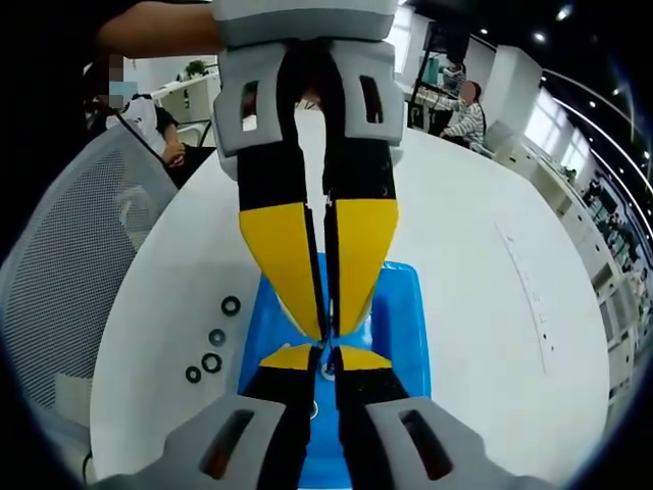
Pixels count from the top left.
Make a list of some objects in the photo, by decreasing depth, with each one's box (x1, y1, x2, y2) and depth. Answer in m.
1. black rubber ring: [221, 296, 241, 316]; 0.183 m
2. blue plastic tray: [239, 254, 431, 489]; 0.172 m
3. black rubber ring: [208, 329, 227, 347]; 0.162 m
4. black rubber ring: [186, 366, 202, 384]; 0.135 m

